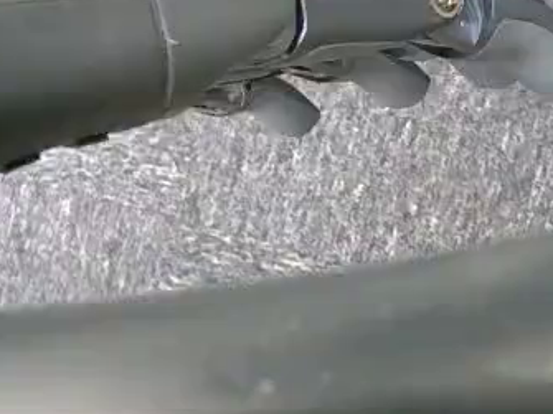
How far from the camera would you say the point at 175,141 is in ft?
2.86

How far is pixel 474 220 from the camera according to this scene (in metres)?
0.68

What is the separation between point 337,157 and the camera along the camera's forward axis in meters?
0.76

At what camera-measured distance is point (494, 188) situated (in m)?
0.67

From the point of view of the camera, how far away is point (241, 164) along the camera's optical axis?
2.698ft

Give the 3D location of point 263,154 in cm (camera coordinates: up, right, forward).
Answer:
(5.7, -1.1, 81.0)

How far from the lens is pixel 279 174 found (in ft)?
2.61

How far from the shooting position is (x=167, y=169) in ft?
2.87

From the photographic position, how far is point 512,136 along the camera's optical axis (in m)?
0.67

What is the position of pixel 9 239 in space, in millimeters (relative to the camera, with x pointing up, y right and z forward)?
(-45, -343, 986)

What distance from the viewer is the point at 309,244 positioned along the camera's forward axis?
76.5cm
